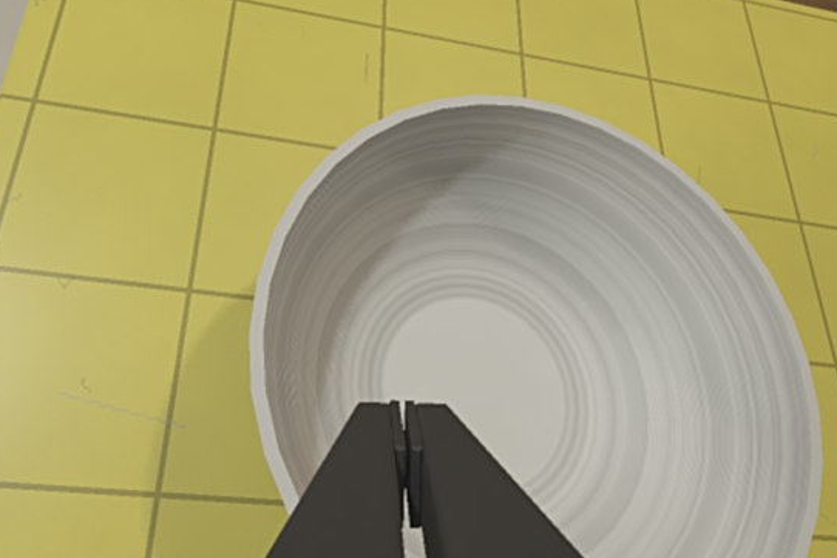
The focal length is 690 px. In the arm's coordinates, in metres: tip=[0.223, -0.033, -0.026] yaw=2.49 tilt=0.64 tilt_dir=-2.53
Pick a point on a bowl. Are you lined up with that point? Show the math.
Bowl: pixel (548, 339)
Going straight down, the gripper lands at: (325, 470)
Offset right in the picture ≈ 0.074 m
Offset up in the picture ≈ 0.044 m
Picture right, in the arm's axes = (cos(yaw), sin(yaw)) = (cos(2.49), sin(2.49)) = (-0.795, 0.606)
Picture up, in the arm's axes = (-sin(yaw), cos(yaw)) = (-0.606, -0.795)
Move = offset right × picture right + offset up × picture up = 0.074 × (-0.795, 0.606) + 0.044 × (-0.606, -0.795) = (-0.085, 0.010) m
New position = tip + move = (0.223, -0.033) + (-0.085, 0.010) = (0.138, -0.023) m
Length of the move = √((-0.085)² + 0.010²) = 0.086 m
Lined up (within 0.02 m)? 0.086 ≥ 0.02, so no
